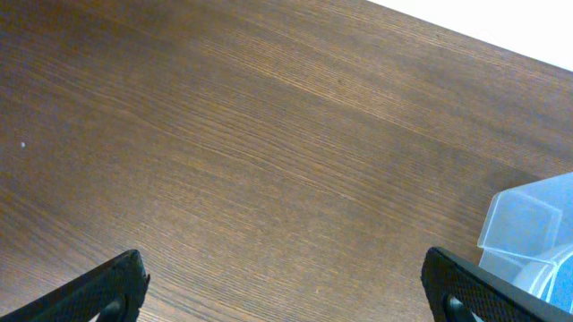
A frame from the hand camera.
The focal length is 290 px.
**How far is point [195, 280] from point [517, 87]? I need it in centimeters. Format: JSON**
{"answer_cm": 42.6}

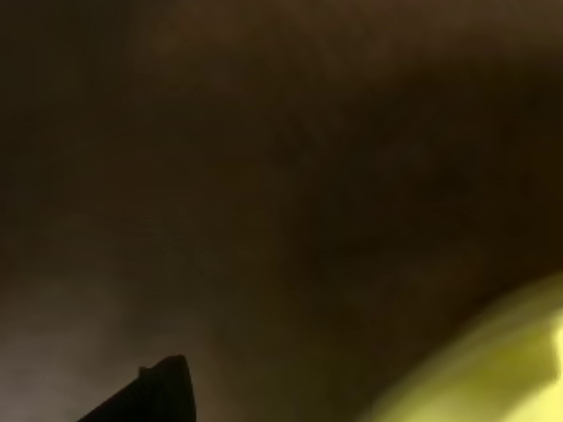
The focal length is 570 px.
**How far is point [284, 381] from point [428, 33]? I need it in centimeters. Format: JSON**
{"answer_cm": 7.6}

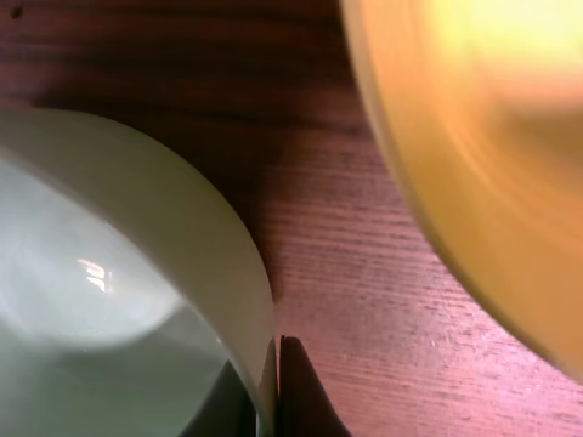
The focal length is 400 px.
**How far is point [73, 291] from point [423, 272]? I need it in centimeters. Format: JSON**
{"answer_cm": 10.0}

